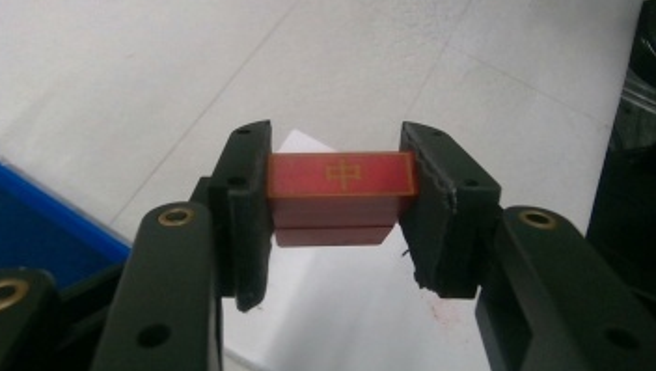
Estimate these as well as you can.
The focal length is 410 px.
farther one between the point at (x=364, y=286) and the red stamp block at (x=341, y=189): The point at (x=364, y=286)
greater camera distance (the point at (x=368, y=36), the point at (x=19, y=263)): The point at (x=368, y=36)
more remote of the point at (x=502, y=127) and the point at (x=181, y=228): The point at (x=502, y=127)
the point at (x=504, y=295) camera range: 0.078 m
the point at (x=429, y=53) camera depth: 0.247 m
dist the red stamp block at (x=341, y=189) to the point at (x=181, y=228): 0.039 m
